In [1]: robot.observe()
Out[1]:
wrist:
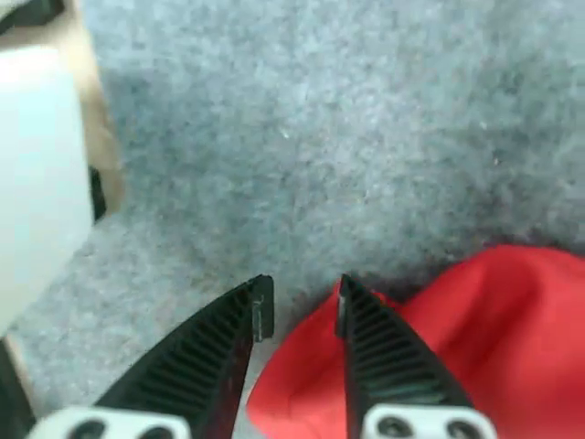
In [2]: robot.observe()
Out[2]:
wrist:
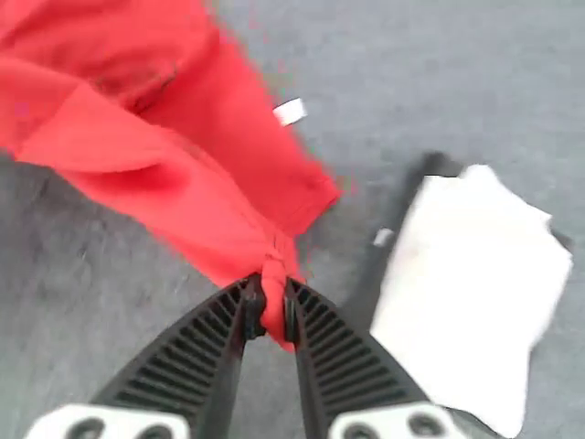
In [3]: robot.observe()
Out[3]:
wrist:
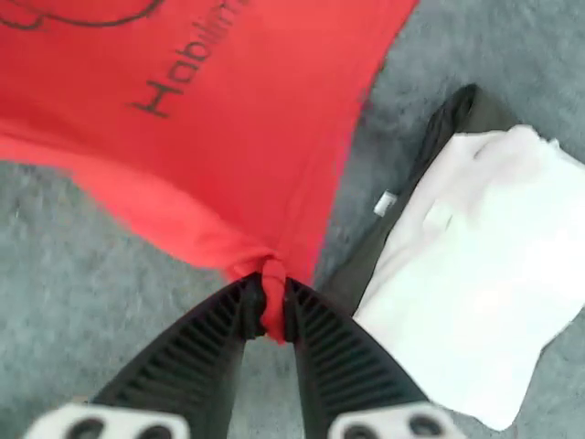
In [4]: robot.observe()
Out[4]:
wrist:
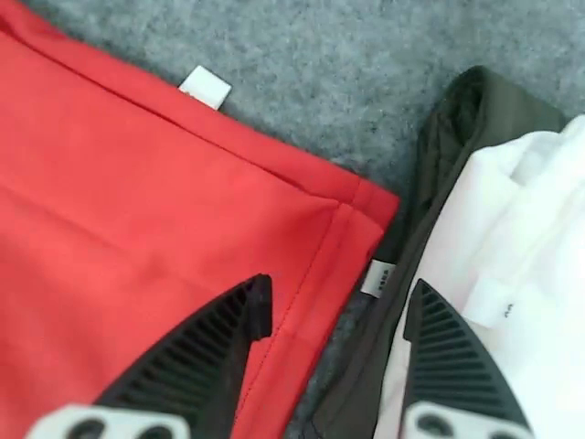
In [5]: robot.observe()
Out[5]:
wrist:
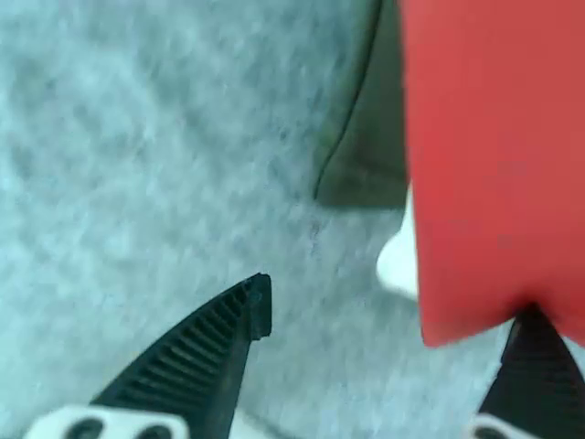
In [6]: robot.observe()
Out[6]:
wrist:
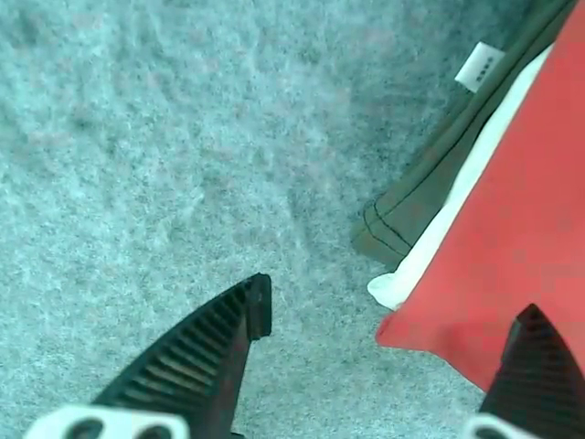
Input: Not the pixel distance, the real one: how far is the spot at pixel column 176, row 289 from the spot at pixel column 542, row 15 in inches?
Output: 6.9
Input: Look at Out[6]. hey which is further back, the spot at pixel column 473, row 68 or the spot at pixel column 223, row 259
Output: spot at pixel column 223, row 259
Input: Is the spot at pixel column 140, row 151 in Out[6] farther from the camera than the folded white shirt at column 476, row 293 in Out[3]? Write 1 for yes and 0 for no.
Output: 0
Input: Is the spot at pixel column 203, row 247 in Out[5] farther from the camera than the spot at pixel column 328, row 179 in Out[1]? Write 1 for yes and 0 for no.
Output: 1
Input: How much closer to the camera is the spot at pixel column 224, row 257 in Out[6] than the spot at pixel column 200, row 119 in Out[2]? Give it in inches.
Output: 3.6
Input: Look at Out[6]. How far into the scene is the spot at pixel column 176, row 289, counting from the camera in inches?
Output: 7.6
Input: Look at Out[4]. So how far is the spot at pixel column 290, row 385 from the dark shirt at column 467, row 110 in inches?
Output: 4.9
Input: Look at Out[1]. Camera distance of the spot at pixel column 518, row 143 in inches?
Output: 4.3
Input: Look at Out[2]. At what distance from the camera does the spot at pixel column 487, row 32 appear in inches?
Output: 14.3
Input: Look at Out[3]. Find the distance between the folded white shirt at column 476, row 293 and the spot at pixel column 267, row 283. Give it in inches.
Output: 5.8
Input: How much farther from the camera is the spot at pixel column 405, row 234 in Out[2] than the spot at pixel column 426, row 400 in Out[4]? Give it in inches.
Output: 8.6
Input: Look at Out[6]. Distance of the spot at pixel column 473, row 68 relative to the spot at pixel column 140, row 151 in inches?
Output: 5.0
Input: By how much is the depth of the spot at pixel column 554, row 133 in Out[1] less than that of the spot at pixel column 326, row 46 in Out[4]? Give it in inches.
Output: 1.9
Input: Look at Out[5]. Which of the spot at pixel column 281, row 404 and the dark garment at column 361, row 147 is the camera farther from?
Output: spot at pixel column 281, row 404
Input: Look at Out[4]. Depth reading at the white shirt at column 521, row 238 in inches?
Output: 4.7
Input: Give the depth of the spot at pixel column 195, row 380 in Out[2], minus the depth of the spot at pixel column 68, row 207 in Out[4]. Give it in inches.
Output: -2.5
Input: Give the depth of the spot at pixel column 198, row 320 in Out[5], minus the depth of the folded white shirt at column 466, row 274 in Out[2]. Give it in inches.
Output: -7.0
